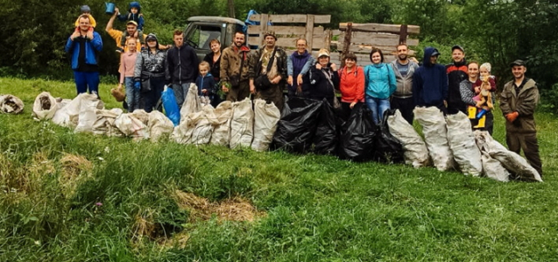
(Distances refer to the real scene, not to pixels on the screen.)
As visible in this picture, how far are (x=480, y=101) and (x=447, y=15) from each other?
1323cm

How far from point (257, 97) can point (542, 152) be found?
440 centimetres

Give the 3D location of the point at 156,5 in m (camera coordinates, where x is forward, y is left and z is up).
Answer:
(21.29, 5.43, 5.54)

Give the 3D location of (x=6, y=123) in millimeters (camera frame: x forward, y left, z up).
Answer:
(4822, 2737, 79)

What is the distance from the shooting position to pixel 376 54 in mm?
6258

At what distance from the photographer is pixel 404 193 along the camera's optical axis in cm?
439

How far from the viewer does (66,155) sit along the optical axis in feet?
13.2

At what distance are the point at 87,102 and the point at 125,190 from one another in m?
3.12

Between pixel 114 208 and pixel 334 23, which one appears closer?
pixel 114 208

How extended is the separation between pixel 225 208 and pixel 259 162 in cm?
136

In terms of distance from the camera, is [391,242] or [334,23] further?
[334,23]

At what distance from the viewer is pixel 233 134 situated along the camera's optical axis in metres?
5.94

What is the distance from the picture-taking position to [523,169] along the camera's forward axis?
520cm

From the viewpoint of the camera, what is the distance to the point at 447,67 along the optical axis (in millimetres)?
6332

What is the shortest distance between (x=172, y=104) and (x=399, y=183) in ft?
11.3

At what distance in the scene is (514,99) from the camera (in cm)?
568

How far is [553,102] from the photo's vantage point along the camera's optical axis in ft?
36.3

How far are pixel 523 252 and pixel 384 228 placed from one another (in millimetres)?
951

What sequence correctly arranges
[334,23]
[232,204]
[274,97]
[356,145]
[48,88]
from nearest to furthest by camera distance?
[232,204] < [356,145] < [274,97] < [48,88] < [334,23]

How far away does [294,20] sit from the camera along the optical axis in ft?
27.3

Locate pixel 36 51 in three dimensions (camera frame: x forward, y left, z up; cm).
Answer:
(1491, 753, 248)

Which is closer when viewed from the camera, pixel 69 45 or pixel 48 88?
pixel 69 45

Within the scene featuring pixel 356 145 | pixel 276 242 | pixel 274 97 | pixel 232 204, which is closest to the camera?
pixel 276 242
